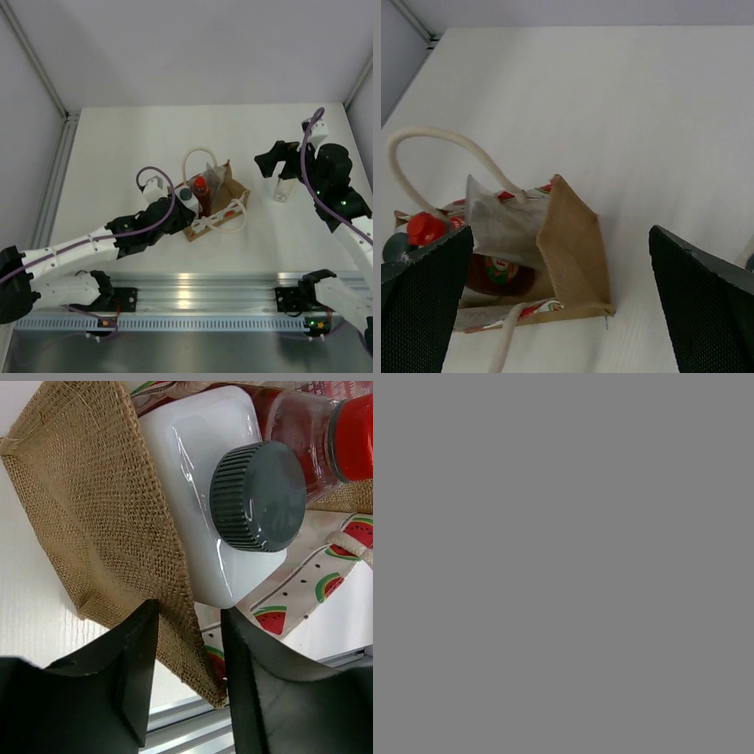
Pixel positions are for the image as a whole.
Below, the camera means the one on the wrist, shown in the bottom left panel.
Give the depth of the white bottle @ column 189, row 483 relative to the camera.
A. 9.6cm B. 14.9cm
A
